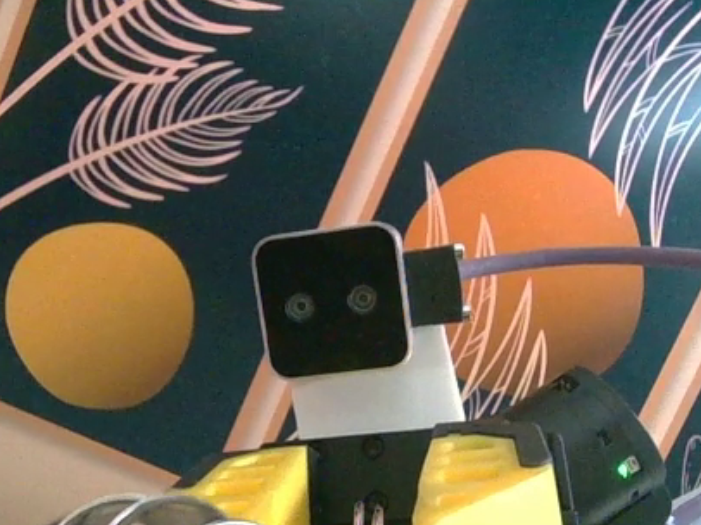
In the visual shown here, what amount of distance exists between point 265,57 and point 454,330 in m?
0.30

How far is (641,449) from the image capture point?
0.807ft

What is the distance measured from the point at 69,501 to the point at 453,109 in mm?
514

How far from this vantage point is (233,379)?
0.64 metres

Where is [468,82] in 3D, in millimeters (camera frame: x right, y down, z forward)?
(105, -159, 624)

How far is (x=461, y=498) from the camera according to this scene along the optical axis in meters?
0.11

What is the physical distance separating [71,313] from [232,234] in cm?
16.9

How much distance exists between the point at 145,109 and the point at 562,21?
0.38 meters

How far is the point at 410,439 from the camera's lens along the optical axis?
0.607 ft

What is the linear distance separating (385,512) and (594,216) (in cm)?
51.3

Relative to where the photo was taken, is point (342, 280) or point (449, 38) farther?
point (449, 38)

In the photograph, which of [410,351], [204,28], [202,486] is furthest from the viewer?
[204,28]

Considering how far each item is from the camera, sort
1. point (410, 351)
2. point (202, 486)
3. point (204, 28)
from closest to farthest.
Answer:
1. point (202, 486)
2. point (410, 351)
3. point (204, 28)

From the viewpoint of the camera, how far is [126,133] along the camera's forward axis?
0.62 meters

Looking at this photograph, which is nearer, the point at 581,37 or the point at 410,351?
the point at 410,351

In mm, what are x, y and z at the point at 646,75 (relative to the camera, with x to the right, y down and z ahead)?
(264, -166, 625)

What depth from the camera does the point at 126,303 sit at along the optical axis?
2.072ft

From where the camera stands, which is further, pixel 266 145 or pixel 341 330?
pixel 266 145

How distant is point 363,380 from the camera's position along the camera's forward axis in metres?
0.20

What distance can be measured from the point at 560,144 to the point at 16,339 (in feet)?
1.75

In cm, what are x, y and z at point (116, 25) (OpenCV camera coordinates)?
(-20.7, -20.9, 61.9)

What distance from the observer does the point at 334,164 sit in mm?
627

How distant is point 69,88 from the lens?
2.039 feet
